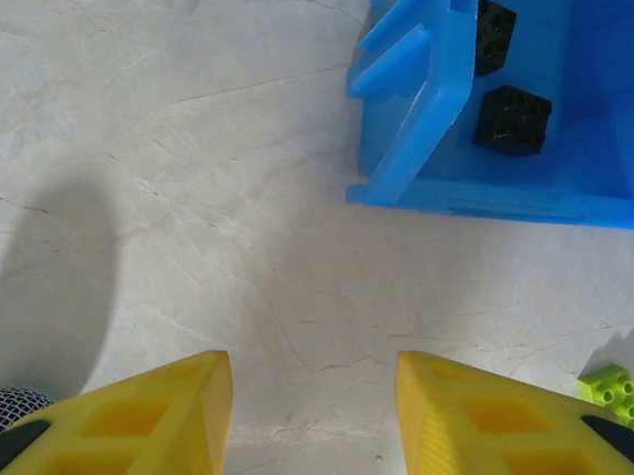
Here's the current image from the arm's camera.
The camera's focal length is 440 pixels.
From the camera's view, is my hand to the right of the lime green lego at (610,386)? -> no
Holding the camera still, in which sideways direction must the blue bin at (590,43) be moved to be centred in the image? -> left
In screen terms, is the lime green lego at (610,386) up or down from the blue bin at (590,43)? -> down
